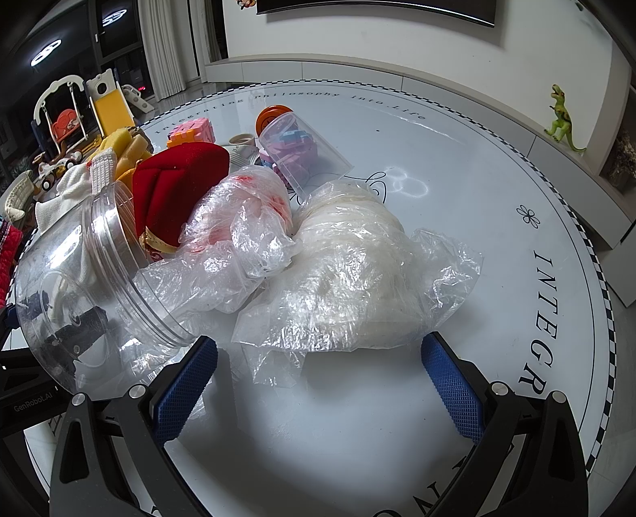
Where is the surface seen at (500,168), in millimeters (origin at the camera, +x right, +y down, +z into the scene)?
(214, -108, 221)

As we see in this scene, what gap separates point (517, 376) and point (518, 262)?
0.281ft

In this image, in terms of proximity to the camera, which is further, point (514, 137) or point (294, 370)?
point (514, 137)

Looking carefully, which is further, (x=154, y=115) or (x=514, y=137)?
(x=154, y=115)

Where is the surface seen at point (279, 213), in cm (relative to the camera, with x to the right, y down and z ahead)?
(-1.7, -1.9, 10.5)

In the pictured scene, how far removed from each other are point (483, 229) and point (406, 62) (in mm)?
1388

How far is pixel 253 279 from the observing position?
3.53 inches

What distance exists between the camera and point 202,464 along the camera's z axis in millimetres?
71

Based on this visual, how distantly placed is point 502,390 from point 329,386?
7.1cm

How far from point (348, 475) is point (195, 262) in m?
0.108

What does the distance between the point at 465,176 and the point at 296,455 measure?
0.253 meters

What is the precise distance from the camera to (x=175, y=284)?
91 mm

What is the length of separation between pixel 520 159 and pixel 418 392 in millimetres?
358

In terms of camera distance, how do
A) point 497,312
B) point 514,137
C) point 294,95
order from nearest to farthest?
point 497,312, point 294,95, point 514,137

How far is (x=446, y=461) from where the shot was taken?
0.070m

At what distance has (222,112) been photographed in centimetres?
31.9

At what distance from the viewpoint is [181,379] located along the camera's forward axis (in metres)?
0.071

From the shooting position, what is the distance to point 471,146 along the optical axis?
249 mm

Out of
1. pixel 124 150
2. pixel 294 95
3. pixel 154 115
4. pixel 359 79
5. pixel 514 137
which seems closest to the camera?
pixel 124 150

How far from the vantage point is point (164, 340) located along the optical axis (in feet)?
0.310

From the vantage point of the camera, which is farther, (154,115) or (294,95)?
(154,115)

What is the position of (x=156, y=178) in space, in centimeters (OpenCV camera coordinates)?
(-7.8, -3.9, 9.7)

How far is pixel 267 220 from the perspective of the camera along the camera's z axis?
0.095m
